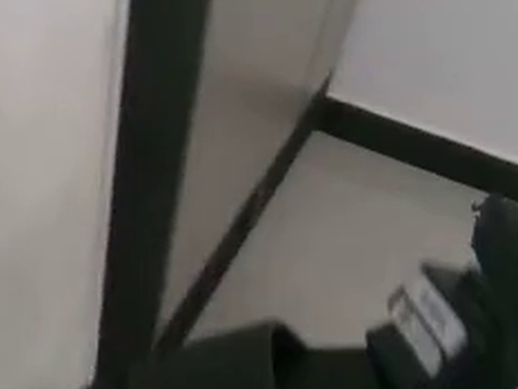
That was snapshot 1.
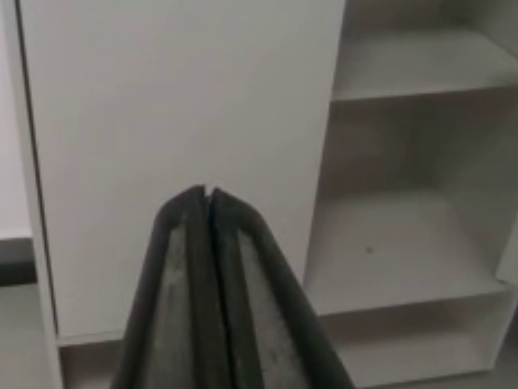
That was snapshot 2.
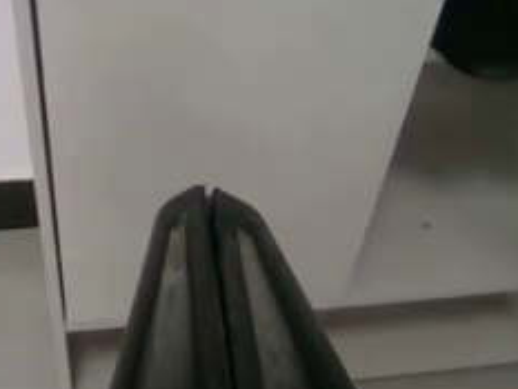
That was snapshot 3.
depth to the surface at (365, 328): 0.67 meters
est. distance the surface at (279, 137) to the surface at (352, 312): 0.29 meters
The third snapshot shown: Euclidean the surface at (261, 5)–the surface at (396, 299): 0.29 meters
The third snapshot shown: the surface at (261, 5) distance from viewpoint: 0.37 meters
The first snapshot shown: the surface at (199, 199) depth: 0.73 meters
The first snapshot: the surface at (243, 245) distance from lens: 1.16 meters
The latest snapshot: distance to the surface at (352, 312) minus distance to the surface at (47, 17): 0.33 meters
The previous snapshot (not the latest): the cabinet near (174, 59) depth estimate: 0.48 meters
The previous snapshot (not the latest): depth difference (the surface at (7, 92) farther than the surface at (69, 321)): 0.12 meters
